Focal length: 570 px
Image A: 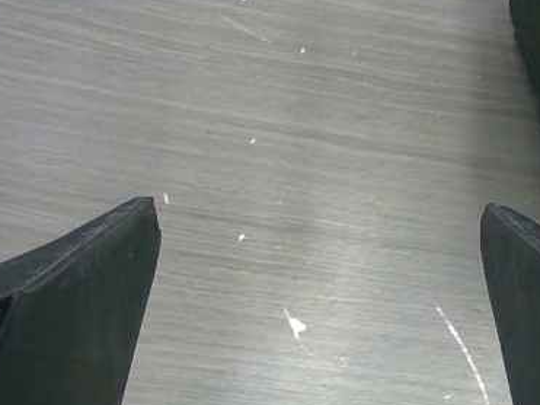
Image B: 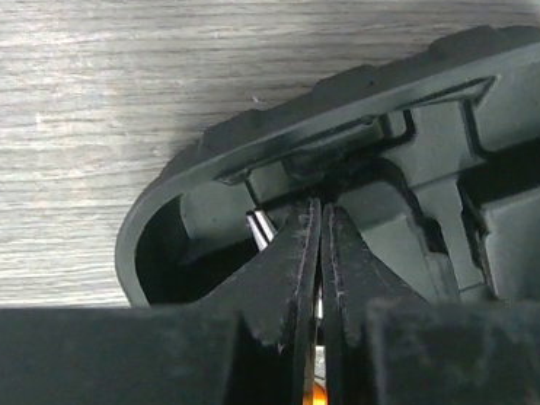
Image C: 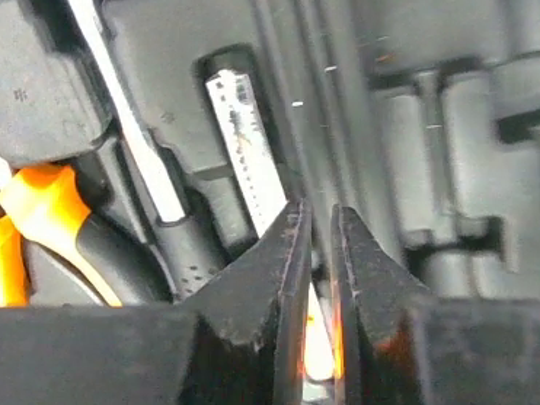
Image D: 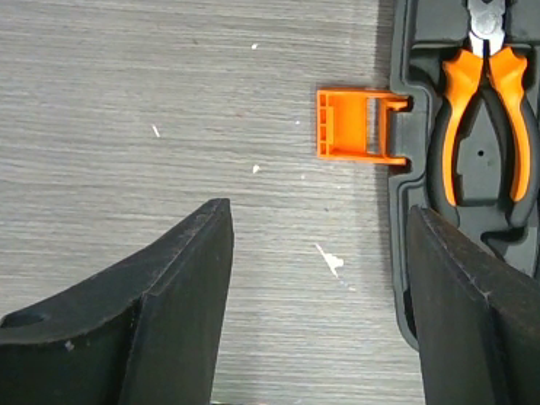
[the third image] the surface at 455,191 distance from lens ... 177 millimetres
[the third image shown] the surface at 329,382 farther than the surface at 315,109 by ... 71 millimetres
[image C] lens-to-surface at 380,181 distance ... 170 millimetres
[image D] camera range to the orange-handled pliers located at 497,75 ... 261 millimetres
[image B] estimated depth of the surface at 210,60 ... 154 millimetres
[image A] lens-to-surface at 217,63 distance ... 394 millimetres
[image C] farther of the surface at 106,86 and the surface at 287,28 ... the surface at 106,86
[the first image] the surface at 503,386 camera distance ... 390 millimetres
